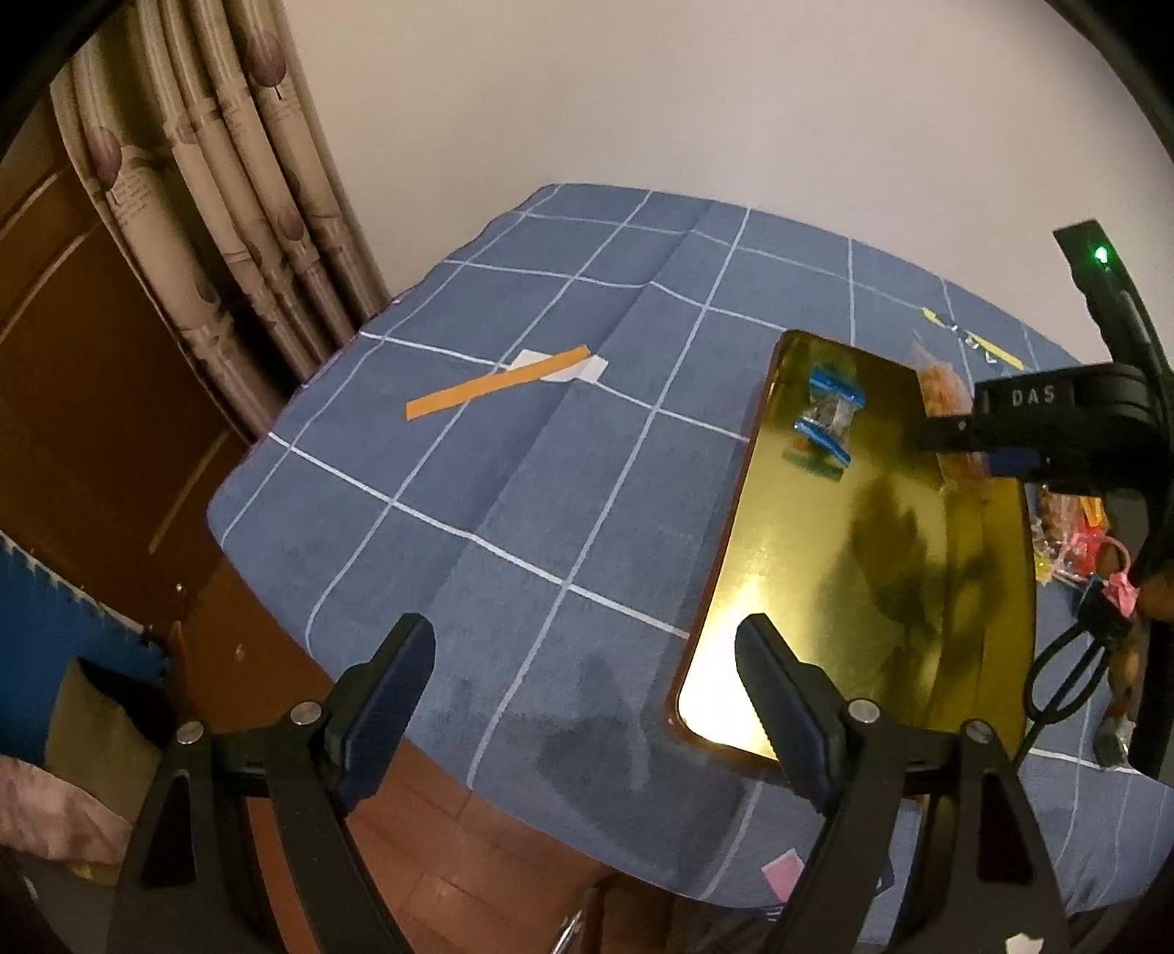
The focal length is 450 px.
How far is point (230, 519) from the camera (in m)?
0.287
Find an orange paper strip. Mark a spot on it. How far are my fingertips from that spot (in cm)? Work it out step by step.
Where the fingertips would meet: pixel (583, 617), depth ≈ 13.1 cm
Orange paper strip: pixel (483, 385), depth ≈ 32.9 cm
Ahead = object depth − fingertip depth = 32.9 − 13.1 = 19.8 cm
Right of the fingertips ≈ -7.6 cm
Down from the fingertips ≈ -12.1 cm
Total distance = √(ahead² + right² + down²) = √(19.8² + (-7.6)² + (-12.1)²) = 24.4 cm
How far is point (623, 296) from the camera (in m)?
0.375
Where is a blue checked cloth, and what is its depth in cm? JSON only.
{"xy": [548, 521], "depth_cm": 25.8}
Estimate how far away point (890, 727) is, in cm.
6.1
